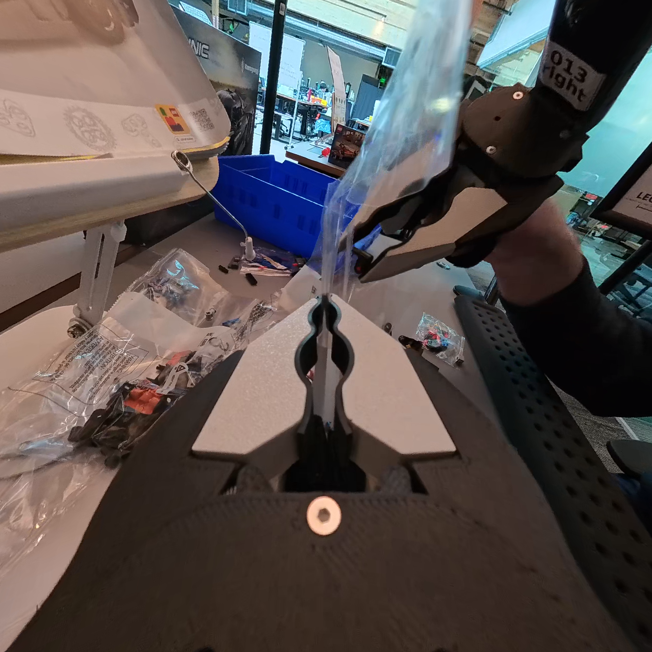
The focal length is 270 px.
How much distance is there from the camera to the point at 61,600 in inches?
1.69

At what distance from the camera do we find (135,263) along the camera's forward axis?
359 millimetres

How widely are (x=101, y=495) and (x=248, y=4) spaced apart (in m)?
7.537

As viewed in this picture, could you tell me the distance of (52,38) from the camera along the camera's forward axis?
125mm

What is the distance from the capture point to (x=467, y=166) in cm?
19.1

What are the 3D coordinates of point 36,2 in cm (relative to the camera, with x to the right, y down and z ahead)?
(-13.0, -14.5, 12.3)

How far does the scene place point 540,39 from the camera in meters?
3.911

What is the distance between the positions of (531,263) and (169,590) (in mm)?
331

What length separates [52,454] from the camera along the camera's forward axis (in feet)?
0.573

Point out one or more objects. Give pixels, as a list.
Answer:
- clear plastic bag (398,141)

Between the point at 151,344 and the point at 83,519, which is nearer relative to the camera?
the point at 83,519

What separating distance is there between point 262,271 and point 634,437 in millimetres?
2240

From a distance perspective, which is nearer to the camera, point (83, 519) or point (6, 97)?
point (6, 97)

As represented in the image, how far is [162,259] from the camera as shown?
1.057 feet

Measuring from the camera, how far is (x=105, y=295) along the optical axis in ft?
0.695

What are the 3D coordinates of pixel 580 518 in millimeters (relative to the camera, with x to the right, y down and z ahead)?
(214, 161, 230)

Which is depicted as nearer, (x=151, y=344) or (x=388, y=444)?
(x=388, y=444)

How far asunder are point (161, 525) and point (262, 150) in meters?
1.678
